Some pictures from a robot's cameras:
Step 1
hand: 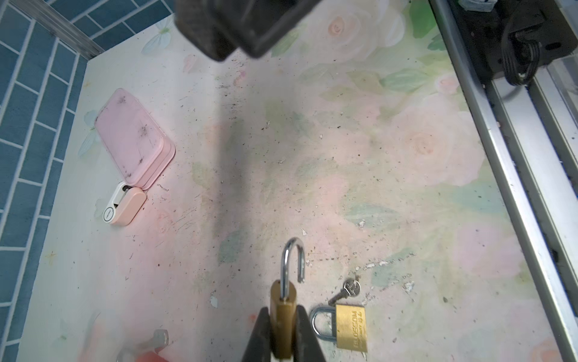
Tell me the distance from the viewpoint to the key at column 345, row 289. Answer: 20.4 centimetres
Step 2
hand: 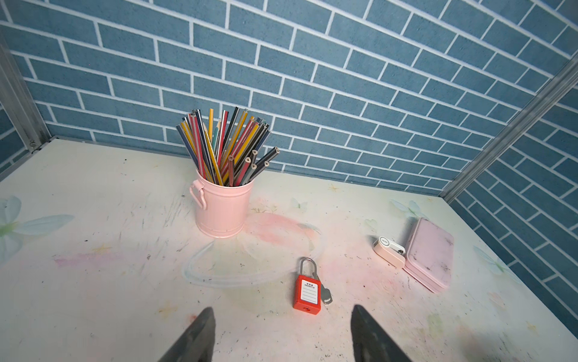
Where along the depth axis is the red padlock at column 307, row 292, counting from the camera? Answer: 31.9 centimetres
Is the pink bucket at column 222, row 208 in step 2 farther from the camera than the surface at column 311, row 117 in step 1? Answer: Yes
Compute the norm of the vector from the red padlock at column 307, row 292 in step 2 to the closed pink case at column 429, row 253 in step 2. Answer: 31.3 centimetres
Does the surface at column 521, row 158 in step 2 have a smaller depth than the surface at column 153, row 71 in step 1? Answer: No
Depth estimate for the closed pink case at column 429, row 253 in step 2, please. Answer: 44.7 centimetres
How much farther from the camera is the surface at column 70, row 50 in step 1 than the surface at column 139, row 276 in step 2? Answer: 22.7 centimetres
